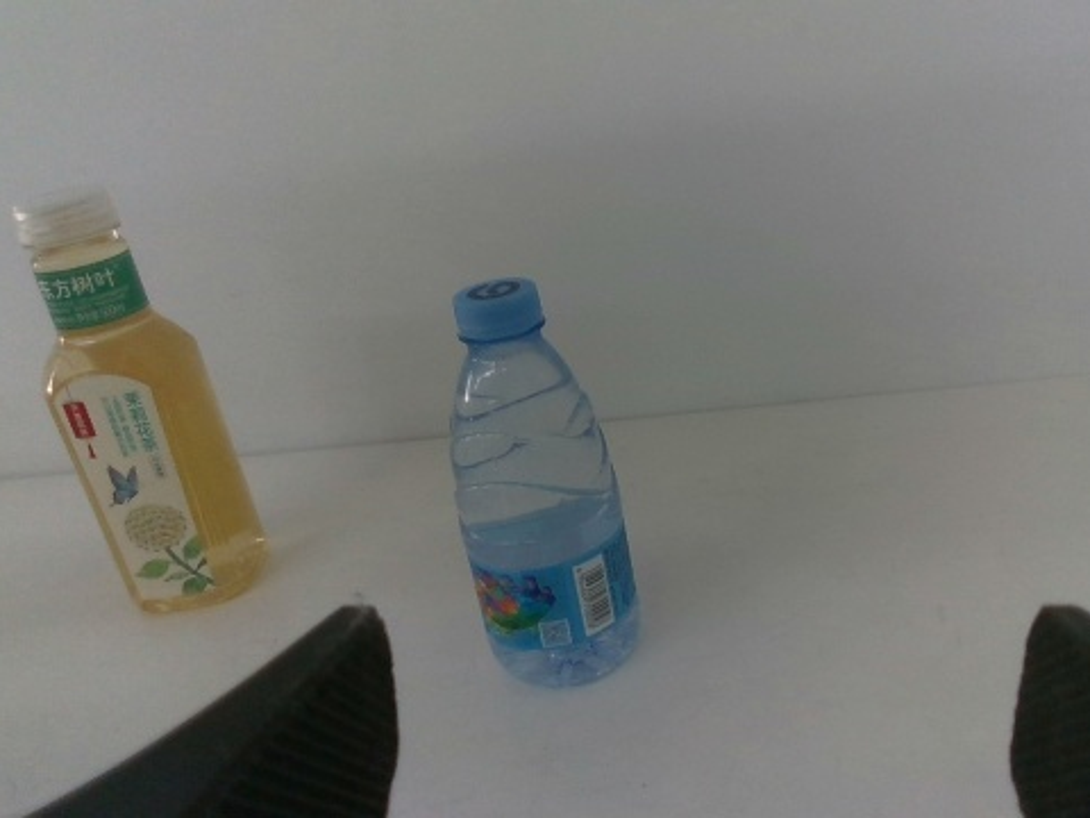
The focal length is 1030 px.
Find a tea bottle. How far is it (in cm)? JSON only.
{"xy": [141, 410], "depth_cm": 47.0}
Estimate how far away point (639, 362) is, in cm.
65.0
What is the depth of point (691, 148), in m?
0.586
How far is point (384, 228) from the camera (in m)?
0.627
